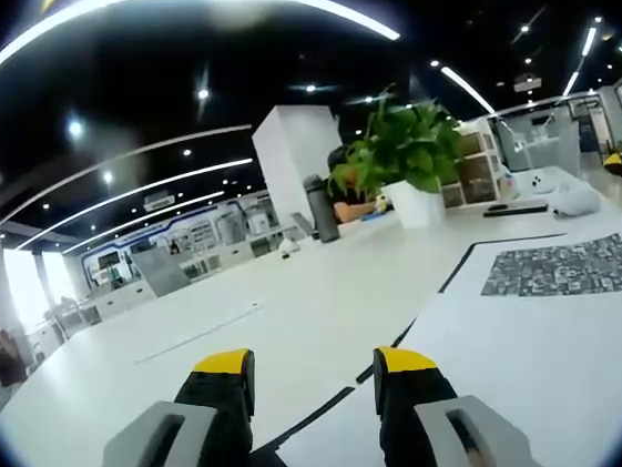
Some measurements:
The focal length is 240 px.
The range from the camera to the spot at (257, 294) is 44.6 centimeters.
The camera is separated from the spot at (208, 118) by 327.8 centimeters.
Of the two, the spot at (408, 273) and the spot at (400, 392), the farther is the spot at (408, 273).
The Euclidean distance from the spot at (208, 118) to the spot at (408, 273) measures 399.1 centimeters.
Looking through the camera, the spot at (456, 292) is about 20.6 centimeters away.
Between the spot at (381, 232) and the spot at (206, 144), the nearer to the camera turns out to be the spot at (381, 232).
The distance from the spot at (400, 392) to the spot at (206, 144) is 491.9 centimeters.
